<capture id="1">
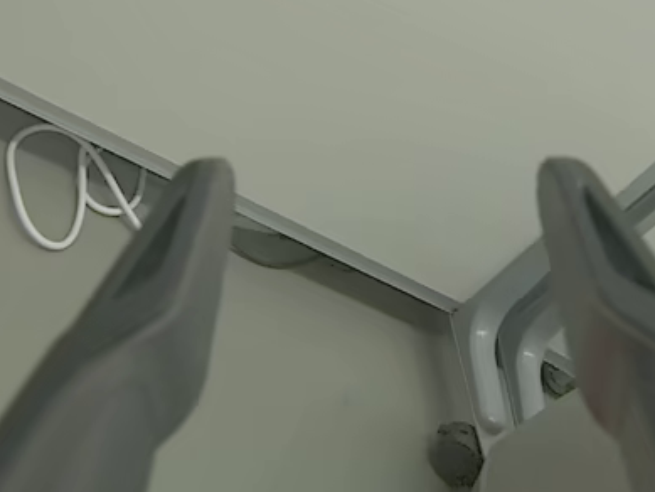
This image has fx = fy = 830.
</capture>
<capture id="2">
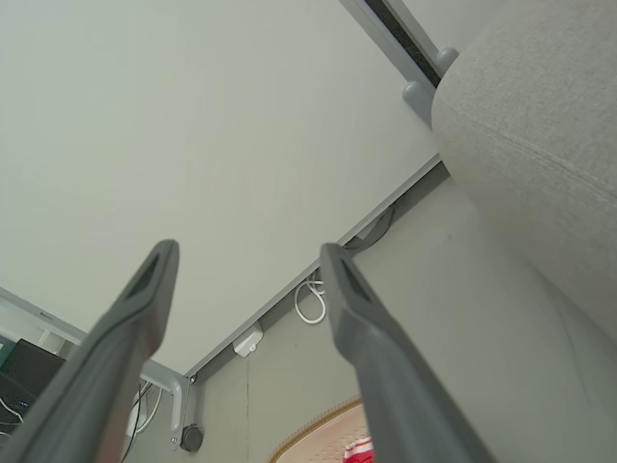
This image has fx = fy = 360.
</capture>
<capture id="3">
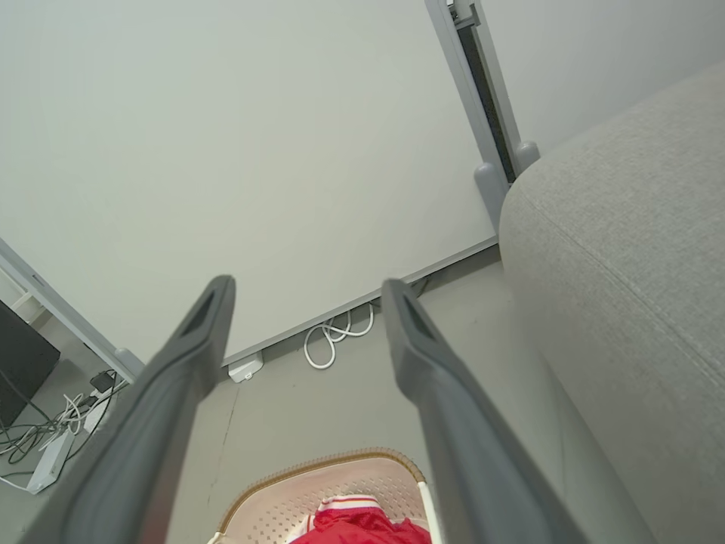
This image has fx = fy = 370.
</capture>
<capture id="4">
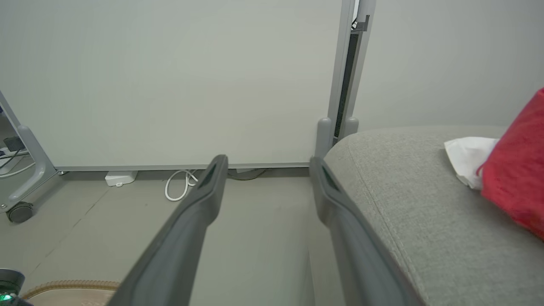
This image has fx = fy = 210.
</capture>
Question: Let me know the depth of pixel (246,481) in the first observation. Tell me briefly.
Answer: Somewhere near 75.5 cm.

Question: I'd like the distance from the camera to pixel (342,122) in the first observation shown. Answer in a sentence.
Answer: The camera is 78.7 cm from pixel (342,122) in the first observation shown.

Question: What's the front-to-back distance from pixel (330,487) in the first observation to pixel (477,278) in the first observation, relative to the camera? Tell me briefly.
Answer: Just about 14.2 cm.

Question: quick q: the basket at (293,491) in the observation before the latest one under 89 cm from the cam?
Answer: yes

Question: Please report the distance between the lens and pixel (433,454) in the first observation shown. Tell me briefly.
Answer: About 90.9 cm from the camera.

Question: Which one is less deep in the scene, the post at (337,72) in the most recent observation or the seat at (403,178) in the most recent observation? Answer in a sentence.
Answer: That's the seat.

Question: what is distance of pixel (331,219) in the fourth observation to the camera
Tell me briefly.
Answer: Looks like 8.0 cm.

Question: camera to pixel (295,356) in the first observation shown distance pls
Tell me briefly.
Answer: 88.0 cm or so.

